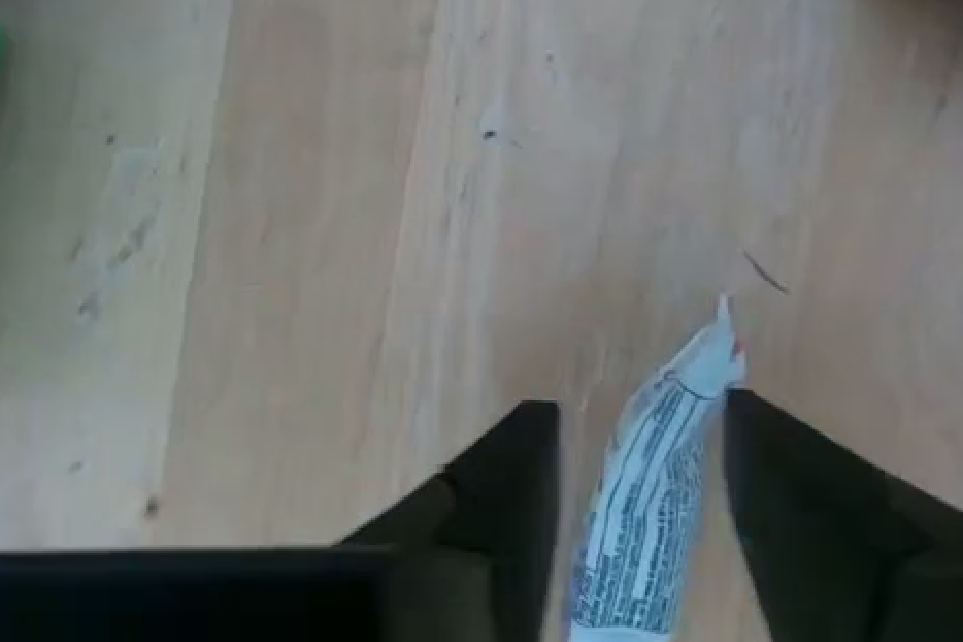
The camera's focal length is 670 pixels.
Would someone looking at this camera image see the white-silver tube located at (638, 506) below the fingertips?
Yes.
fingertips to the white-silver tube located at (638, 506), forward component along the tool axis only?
About 0.5 inches.
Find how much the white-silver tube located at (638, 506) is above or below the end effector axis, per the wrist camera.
Down by 1.1 inches.
